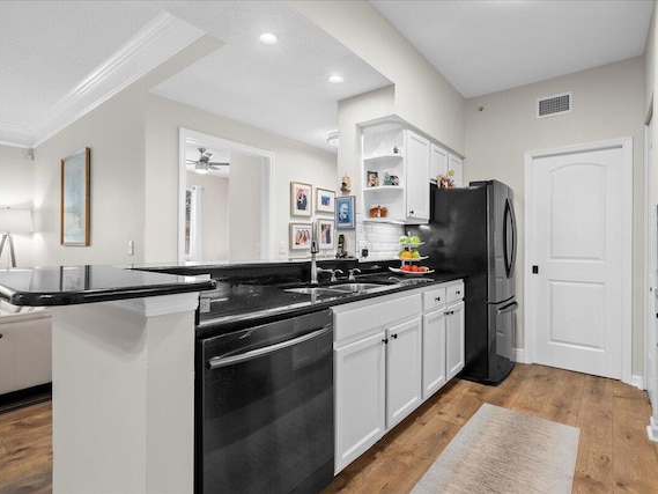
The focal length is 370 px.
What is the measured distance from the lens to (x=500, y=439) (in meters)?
2.19

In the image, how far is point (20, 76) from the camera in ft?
12.0

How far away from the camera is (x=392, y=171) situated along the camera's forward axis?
3.17 metres

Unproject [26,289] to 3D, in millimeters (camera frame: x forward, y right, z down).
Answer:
(844, -662, 94)

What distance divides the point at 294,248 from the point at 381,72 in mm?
1696

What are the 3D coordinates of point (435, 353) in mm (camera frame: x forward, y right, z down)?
(2611, 755, 752)

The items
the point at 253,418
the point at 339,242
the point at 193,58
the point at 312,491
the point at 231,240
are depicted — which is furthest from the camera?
the point at 231,240

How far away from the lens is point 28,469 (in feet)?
6.55

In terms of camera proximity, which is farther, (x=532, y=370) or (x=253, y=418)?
(x=532, y=370)

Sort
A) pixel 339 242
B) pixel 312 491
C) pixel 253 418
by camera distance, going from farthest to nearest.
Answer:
pixel 339 242 → pixel 312 491 → pixel 253 418

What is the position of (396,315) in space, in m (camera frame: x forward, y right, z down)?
(2.13, 0.39, 0.39)

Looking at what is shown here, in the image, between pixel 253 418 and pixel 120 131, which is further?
pixel 120 131

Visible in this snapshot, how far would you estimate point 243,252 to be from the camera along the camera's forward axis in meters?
3.69

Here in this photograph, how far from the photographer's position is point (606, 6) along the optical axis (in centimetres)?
254

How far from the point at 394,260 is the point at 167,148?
7.17ft

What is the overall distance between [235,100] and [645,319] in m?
3.80

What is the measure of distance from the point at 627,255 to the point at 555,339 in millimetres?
991

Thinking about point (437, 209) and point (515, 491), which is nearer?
point (515, 491)

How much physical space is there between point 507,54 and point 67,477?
3.92 metres

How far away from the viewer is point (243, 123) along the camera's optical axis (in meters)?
3.48

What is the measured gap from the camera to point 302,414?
147 cm

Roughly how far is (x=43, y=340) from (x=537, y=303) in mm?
4328

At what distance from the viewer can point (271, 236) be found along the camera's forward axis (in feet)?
11.6
